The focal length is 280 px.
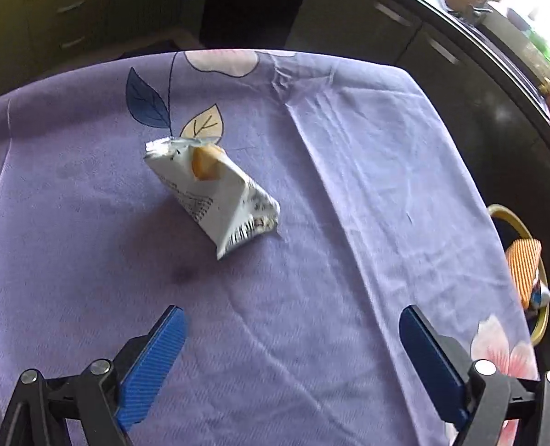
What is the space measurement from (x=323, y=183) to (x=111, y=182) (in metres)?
0.15

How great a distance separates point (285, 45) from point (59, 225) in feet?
3.35

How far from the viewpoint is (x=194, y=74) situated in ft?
0.65

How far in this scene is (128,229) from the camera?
0.15 m

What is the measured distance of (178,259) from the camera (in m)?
0.15

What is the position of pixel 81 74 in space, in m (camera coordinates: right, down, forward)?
(-0.156, -0.120, 0.163)

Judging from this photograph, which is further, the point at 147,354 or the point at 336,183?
the point at 336,183

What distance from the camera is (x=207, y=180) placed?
0.450 feet

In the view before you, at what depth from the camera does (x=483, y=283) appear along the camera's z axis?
206mm

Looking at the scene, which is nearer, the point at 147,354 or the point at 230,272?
the point at 147,354

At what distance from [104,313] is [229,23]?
1325 mm

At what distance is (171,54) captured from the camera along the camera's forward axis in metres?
0.19

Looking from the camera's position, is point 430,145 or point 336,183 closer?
point 336,183

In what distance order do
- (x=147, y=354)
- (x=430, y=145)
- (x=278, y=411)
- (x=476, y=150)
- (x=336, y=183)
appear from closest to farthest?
1. (x=147, y=354)
2. (x=278, y=411)
3. (x=336, y=183)
4. (x=430, y=145)
5. (x=476, y=150)

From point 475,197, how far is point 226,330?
28.5cm

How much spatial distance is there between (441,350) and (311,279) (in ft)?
0.33

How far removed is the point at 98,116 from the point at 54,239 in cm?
10.0

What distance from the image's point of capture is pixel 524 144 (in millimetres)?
463

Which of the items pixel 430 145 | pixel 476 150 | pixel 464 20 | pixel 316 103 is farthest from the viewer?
pixel 464 20

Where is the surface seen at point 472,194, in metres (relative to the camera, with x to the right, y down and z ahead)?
(0.214, -0.034, 0.253)

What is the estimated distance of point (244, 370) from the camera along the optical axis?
0.13 meters

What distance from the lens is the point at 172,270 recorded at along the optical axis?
0.486ft

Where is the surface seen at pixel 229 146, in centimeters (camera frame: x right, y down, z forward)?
(-3.2, -5.5, 19.6)
